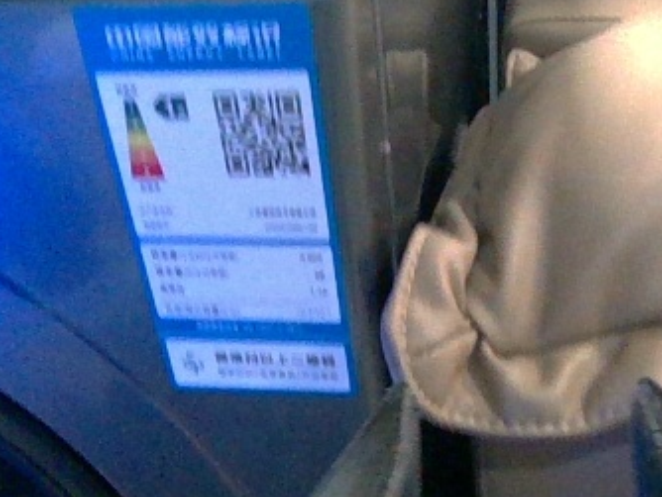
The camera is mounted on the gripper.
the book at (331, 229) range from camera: no book in this image
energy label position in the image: (226, 197)
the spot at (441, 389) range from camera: 236 mm
